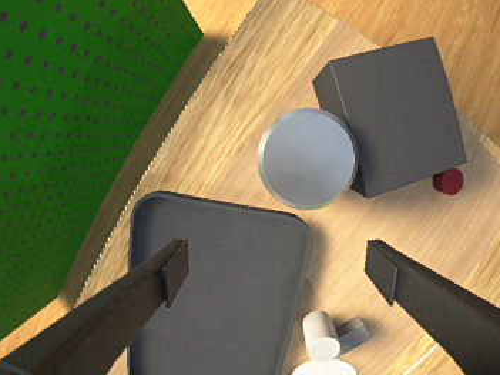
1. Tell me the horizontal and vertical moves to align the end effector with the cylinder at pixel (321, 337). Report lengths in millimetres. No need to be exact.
53 to the right, then 136 down
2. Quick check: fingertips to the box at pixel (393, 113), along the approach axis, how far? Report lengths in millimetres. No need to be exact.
72
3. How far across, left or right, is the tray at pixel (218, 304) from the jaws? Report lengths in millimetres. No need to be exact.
57 to the left
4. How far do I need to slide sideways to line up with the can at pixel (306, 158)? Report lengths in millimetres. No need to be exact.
23 to the right
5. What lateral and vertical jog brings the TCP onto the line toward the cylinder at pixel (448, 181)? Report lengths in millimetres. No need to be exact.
196 to the right, then 19 up
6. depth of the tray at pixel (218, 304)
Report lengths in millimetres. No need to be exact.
337
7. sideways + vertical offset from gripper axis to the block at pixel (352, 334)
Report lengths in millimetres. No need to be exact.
98 to the right, then 159 down
